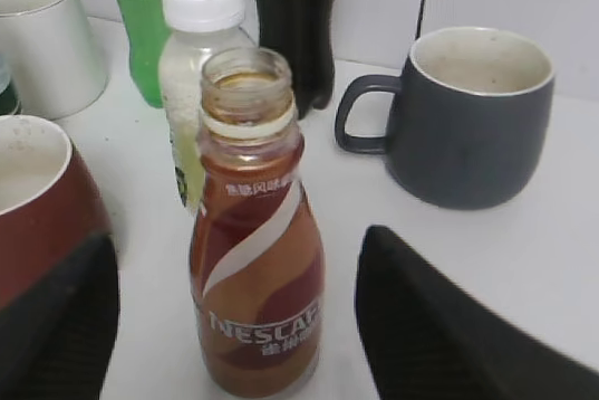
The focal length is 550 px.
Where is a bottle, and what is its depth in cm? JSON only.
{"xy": [255, 250], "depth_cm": 18.8}
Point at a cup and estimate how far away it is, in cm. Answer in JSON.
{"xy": [461, 144], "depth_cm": 29.4}
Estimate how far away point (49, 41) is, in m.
0.390
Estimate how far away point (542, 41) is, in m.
0.402
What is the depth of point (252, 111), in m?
0.163
